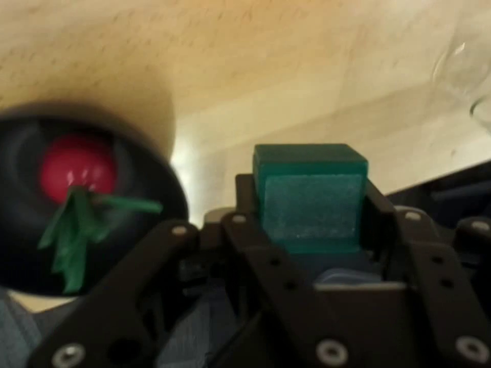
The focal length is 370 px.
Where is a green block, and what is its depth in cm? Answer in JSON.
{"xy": [310, 175], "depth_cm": 14.2}
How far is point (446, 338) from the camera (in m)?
0.07
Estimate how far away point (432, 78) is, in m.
0.32
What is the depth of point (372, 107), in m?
0.33
